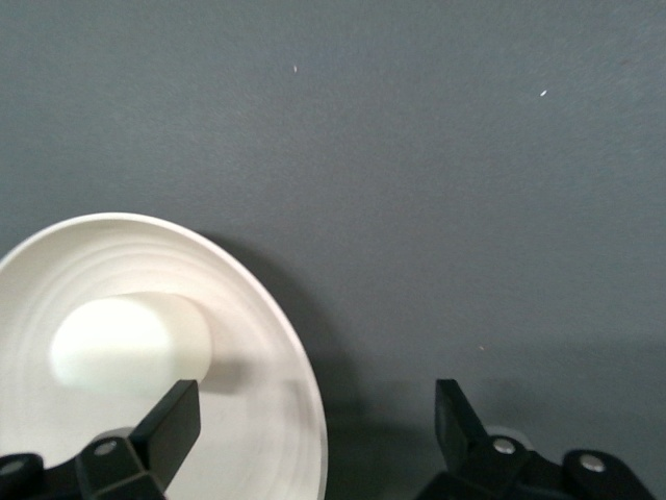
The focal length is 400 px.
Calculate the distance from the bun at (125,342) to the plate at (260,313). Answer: 5.4 cm
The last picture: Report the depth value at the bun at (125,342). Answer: 15.9 cm
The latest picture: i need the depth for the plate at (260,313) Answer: 17.5 cm
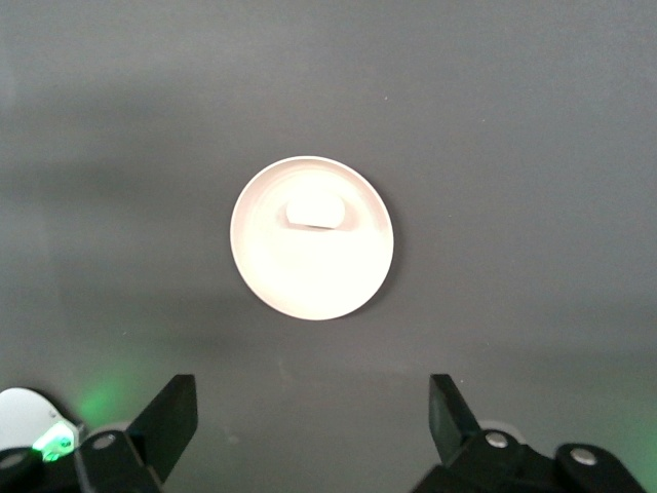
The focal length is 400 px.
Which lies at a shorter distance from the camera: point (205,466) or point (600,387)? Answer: point (600,387)
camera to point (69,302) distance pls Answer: 57.8 cm
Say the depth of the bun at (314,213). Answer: 45.1 cm
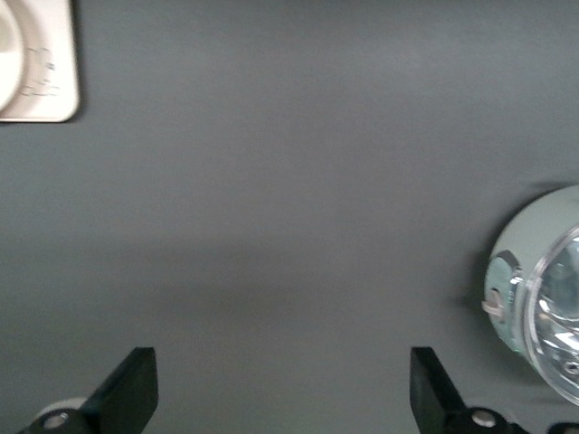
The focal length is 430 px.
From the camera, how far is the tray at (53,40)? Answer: 59.0 cm
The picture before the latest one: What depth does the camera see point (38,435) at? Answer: 61.6 cm
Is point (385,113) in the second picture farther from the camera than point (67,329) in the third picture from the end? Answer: yes
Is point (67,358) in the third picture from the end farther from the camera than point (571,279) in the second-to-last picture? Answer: no
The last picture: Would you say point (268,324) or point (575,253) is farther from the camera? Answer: point (268,324)
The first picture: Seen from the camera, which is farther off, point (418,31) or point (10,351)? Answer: point (10,351)
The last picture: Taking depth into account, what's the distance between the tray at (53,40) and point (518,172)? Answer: 64.6 cm
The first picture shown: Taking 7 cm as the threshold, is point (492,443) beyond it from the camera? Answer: yes
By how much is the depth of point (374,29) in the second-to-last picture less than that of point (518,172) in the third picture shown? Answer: 12.4 cm
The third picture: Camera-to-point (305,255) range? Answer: 61.0 cm
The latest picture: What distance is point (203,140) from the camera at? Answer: 59.4 cm
